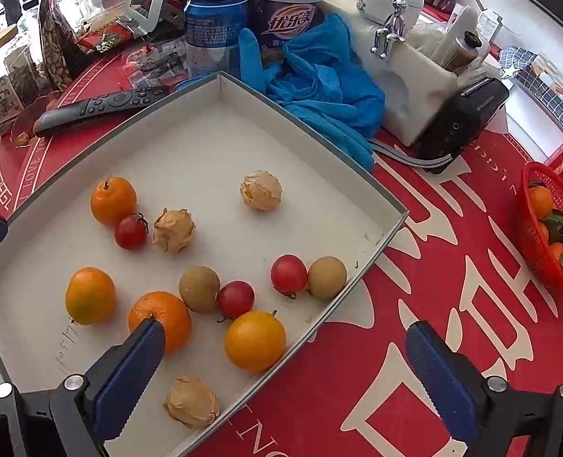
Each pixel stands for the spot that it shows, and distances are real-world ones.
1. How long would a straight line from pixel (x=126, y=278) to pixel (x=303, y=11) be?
27.3 centimetres.
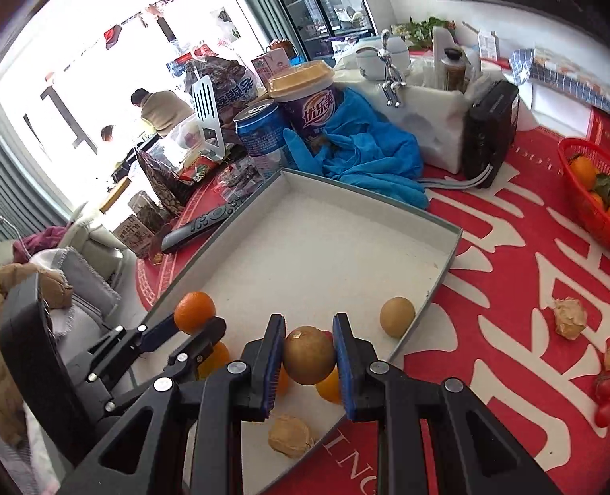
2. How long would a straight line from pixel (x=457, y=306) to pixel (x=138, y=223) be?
59.1 centimetres.
